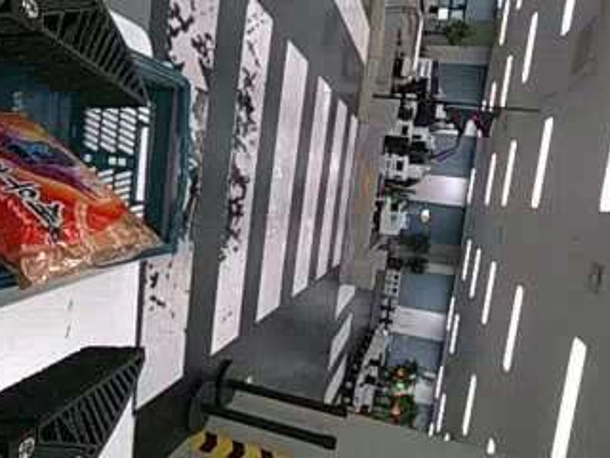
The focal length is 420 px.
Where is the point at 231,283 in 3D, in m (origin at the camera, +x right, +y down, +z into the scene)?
(-0.496, 0.368, 2.793)

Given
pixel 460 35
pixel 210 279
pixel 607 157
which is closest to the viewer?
pixel 210 279

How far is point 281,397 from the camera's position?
110.65 inches

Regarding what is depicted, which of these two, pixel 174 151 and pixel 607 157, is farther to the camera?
pixel 607 157

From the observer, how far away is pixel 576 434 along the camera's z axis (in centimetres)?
344.7

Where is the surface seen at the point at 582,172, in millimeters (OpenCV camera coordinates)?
(2867, -582, 4260)

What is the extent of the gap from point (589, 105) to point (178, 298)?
4.596 meters

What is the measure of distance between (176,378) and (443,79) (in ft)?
43.417

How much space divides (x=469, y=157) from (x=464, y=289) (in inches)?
170.27

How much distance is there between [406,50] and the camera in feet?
29.279

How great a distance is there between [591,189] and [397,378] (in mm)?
7128

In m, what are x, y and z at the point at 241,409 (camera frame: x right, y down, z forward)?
(-0.481, 1.359, 3.105)

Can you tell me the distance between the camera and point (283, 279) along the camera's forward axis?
387.5cm

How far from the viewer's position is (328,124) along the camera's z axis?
4.611 metres

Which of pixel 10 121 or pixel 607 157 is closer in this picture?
pixel 10 121

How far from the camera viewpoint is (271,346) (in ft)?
12.563

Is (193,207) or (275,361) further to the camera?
(275,361)

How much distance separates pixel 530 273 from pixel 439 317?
8.380 metres

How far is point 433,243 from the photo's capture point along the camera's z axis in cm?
1350.7

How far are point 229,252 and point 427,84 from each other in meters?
7.169

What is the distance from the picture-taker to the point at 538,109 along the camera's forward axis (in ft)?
20.060

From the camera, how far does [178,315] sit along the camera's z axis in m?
2.222

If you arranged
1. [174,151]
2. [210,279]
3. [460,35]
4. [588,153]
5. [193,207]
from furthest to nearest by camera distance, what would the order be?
1. [460,35]
2. [588,153]
3. [210,279]
4. [193,207]
5. [174,151]
